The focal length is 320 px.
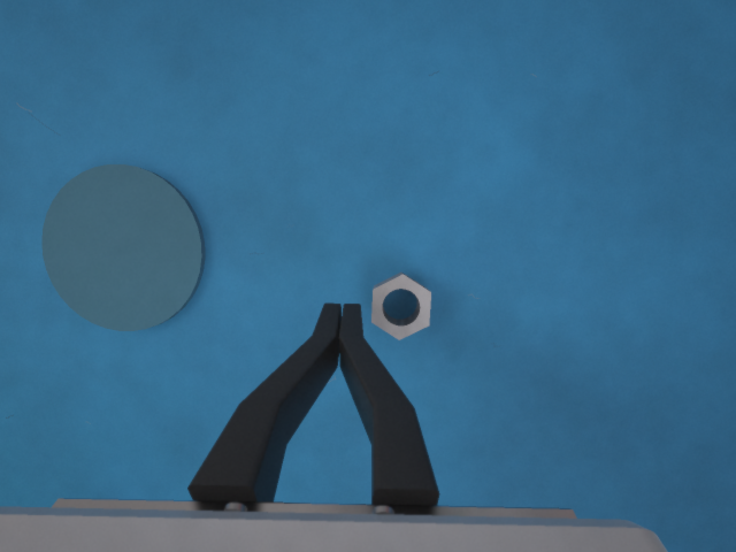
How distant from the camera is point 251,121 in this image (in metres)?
0.189

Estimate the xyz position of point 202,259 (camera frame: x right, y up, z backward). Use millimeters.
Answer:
(-101, 10, -195)

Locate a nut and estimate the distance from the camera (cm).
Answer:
[407,322], 18.2 cm

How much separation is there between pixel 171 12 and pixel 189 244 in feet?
0.442

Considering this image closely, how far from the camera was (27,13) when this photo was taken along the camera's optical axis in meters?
0.190

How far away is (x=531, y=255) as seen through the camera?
0.612ft

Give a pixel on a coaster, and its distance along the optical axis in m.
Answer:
[123, 247], 0.195 m

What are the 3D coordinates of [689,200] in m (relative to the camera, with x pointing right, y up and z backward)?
(0.180, 0.042, -0.179)

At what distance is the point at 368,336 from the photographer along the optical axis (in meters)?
0.196

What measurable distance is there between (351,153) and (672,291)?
202mm

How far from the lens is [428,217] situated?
0.616ft

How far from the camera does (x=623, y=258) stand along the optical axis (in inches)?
7.24

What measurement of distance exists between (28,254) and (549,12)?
1.124 ft

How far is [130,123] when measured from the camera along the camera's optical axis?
0.193 metres

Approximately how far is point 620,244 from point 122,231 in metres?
0.295

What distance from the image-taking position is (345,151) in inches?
7.37

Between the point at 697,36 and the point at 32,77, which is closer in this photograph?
the point at 697,36
